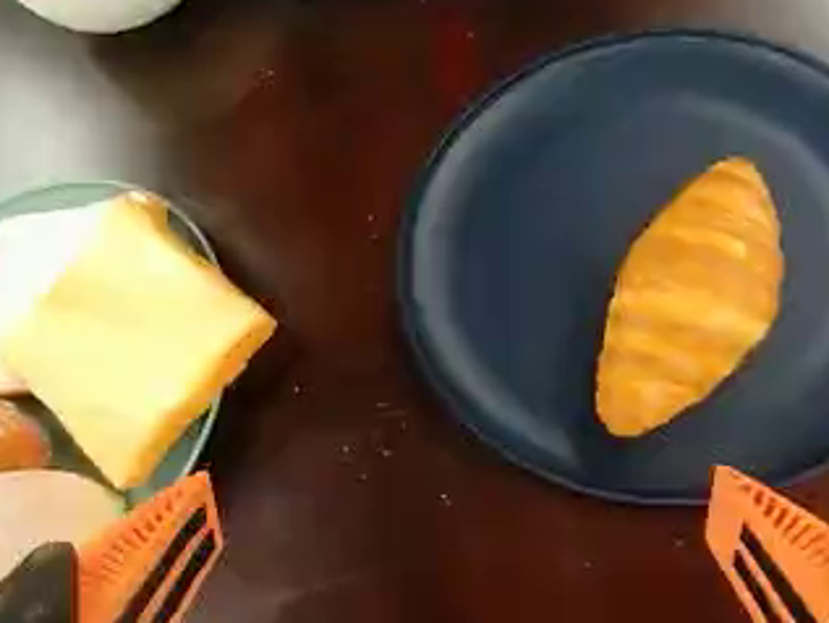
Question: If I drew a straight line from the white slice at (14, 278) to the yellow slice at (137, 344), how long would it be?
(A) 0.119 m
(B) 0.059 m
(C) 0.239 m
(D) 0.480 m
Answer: (A)

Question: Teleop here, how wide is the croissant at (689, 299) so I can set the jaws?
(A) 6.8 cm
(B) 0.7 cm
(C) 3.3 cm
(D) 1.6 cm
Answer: (A)

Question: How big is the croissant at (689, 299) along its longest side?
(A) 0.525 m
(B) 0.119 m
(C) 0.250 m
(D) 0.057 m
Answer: (B)

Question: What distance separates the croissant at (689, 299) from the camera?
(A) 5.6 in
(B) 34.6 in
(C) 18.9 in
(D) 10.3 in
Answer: (D)

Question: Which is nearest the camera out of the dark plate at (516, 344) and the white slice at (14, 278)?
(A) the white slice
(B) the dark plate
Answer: (B)

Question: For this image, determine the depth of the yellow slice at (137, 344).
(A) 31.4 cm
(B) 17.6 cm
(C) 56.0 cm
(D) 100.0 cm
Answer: (A)

